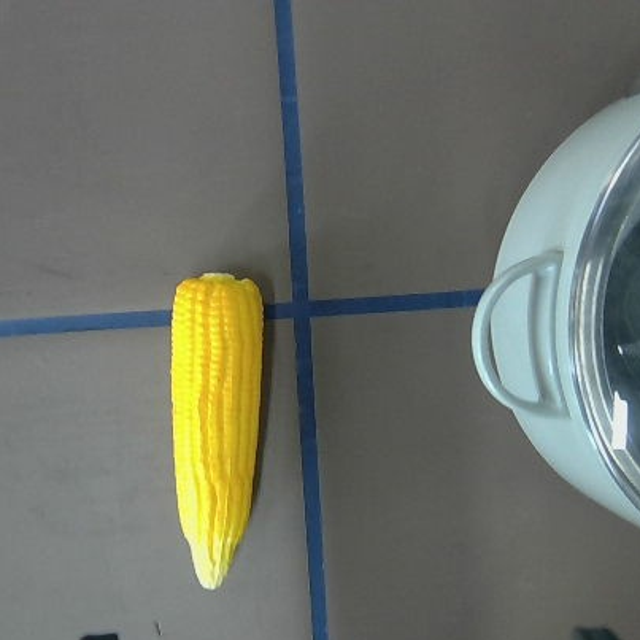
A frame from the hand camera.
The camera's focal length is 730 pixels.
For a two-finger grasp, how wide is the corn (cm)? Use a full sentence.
A gripper closing on the corn needs an opening of about 4.7 centimeters.
